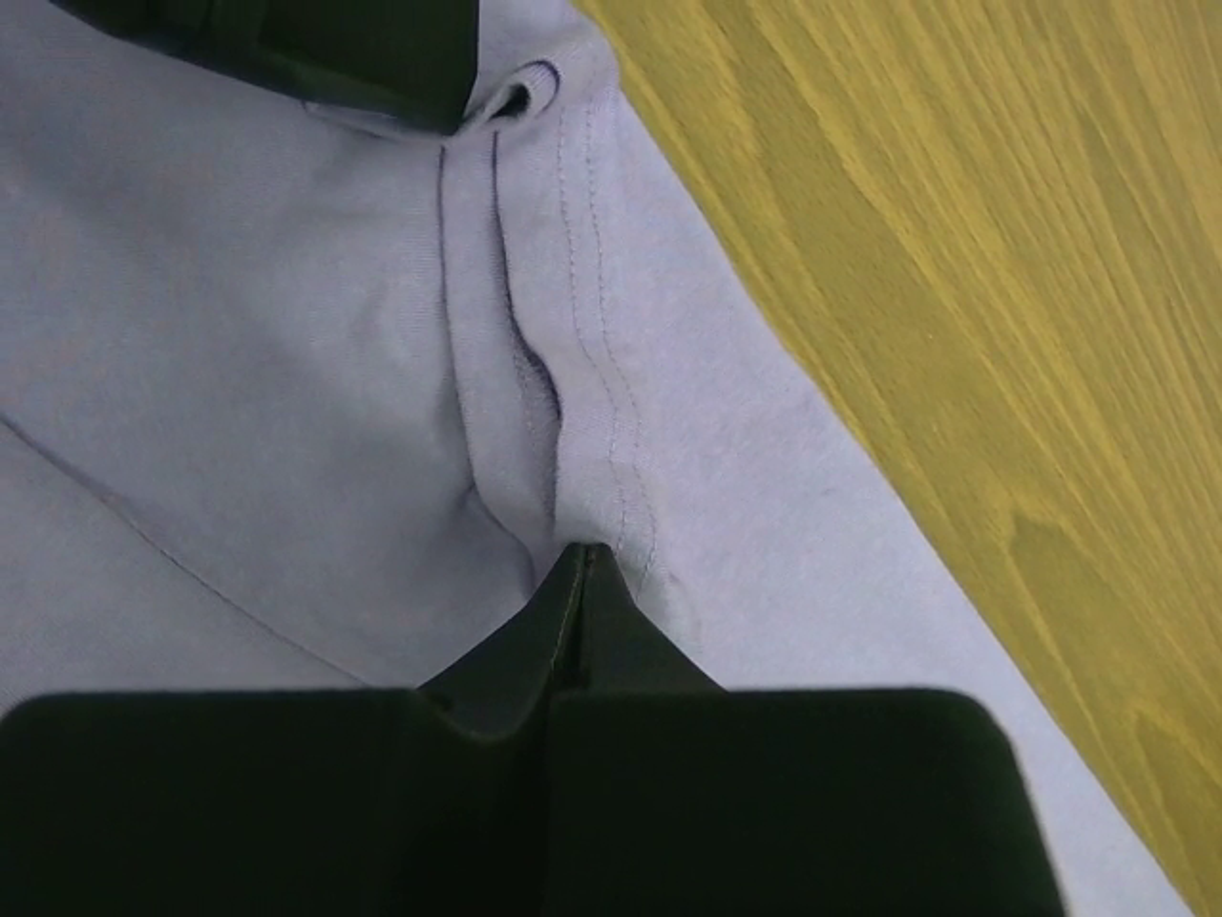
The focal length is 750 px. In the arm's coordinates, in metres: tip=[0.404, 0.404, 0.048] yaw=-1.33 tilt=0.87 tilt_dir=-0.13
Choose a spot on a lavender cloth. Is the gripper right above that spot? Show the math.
Lavender cloth: pixel (333, 373)
Spot straight below the gripper: (542, 539)
Error right in the picture: about -0.044 m
Error up in the picture: about 0.038 m
Picture right, in the arm's axes = (cos(yaw), sin(yaw)) = (cos(-1.33), sin(-1.33)) = (0.238, -0.971)
Picture up, in the arm's axes = (-sin(yaw), cos(yaw)) = (0.971, 0.238)
Move = error right * picture right + error up * picture up = -0.044 * (0.238, -0.971) + 0.038 * (0.971, 0.238) = (0.026, 0.052) m
Target = tip + move = (0.404, 0.404) + (0.026, 0.052) = (0.430, 0.456) m
Distance to move = sqrt(0.026^2 + 0.052^2) = 0.058 m
Lined up (within 0.02 m)? 0.058 >= 0.02, so no
